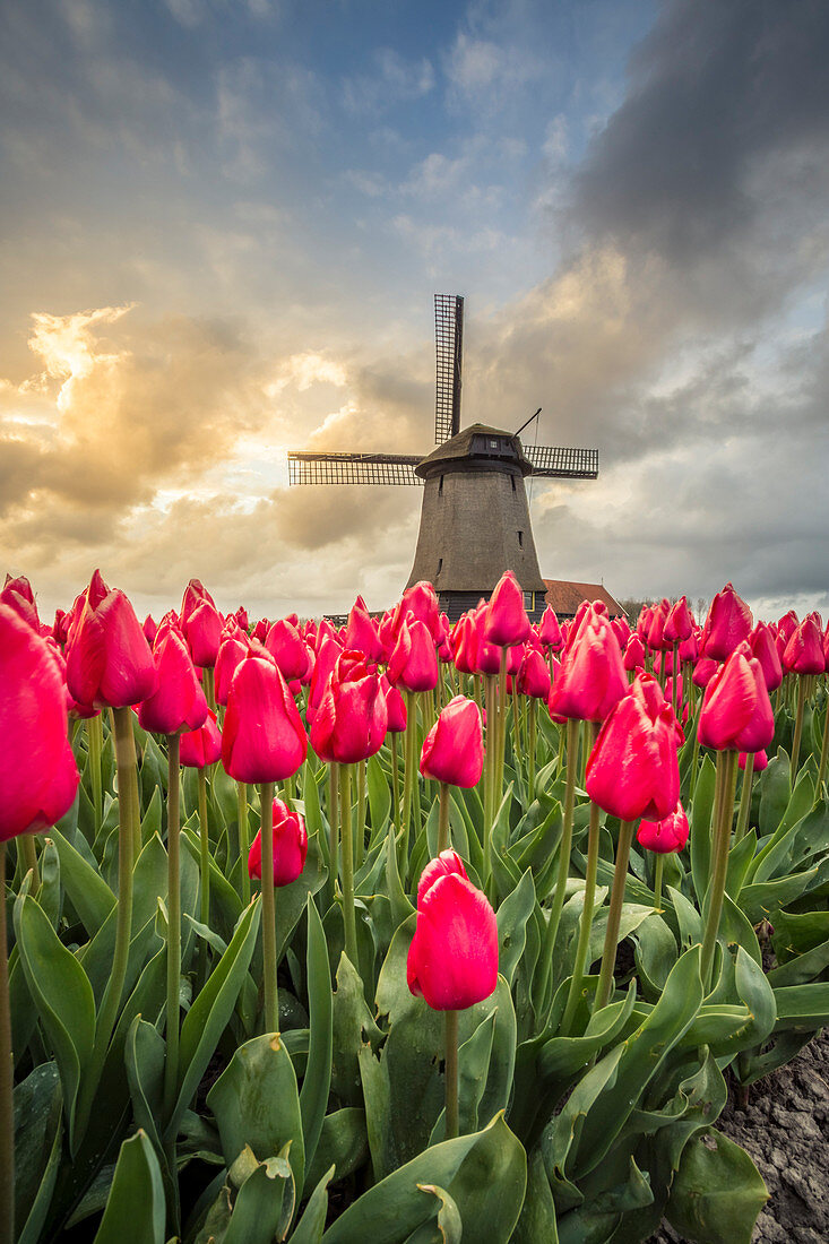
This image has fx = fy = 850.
1. Compute the real length of the red tulip at <454, 944>. Answer in inches. Tell me briefly.
My estimate is 2.8in.
2. Let's figure out how wide the red tulip at <454, 944> is. Answer in inches. Tell me briefly.
Close to 1.6in.
3. Estimate the tulip stem at <120, 913>'s real width, not how big it looks in the image. Answer in inches. Tell me briefly.
Best guess: 0.3in.
4. depth of the red tulip at <454, 944>
Answer in inches. Tell me briefly.
Looks like 15.4in.
